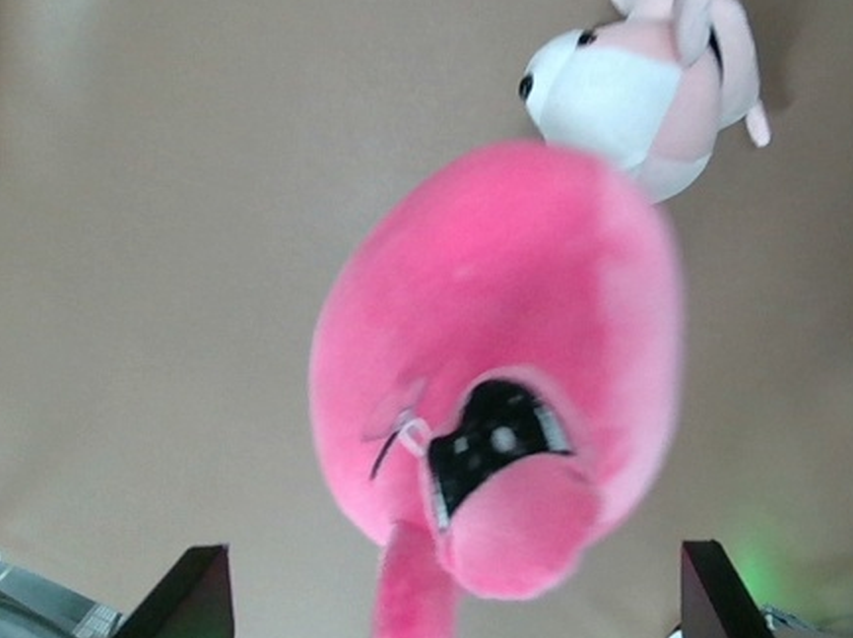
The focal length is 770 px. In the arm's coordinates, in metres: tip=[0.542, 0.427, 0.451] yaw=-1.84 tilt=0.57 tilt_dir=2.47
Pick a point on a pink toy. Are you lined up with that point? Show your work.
Pink toy: pixel (495, 361)
Where the gripper would land: (618, 57)
Error right in the picture ≈ -0.029 m
Error up in the picture ≈ -0.082 m
Picture right, in the arm's axes = (cos(yaw), sin(yaw)) = (cos(-1.84), sin(-1.84)) = (-0.266, -0.964)
Picture up, in the arm's axes = (-sin(yaw), cos(yaw)) = (0.964, -0.266)
Move = error right × picture right + error up × picture up = -0.029 × (-0.266, -0.964) + (-0.082) × (0.964, -0.266) = (-0.071, 0.050) m
Goal = tip + move = (0.542, 0.427) + (-0.071, 0.050) = (0.471, 0.477) m
Length of the move = √((-0.071)² + 0.050²) = 0.087 m
Lined up (within 0.02 m)? 0.087 ≥ 0.02, so no
